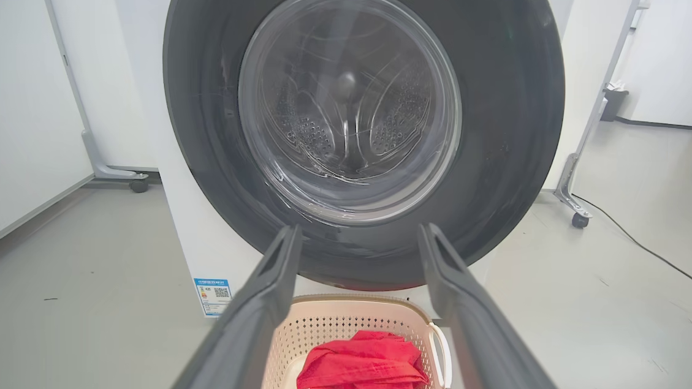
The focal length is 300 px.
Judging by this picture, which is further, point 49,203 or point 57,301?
point 49,203

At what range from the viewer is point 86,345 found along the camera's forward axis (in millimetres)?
519

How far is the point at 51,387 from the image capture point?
45.8 centimetres

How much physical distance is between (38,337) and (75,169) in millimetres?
548

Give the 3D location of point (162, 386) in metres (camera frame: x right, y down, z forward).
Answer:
(-0.289, 0.304, 0.483)

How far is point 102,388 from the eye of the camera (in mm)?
471

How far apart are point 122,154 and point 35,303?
508mm

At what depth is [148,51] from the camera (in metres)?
0.34

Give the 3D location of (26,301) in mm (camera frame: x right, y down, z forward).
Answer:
(-610, 205, 560)

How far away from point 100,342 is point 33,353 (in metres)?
0.10

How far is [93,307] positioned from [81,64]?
0.66 metres

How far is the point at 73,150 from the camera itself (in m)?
0.86

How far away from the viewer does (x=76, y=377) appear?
18.76 inches

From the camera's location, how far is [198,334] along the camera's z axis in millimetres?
566

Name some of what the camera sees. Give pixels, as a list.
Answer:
- door (361, 119)
- cable (655, 254)

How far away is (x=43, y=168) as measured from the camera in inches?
30.48
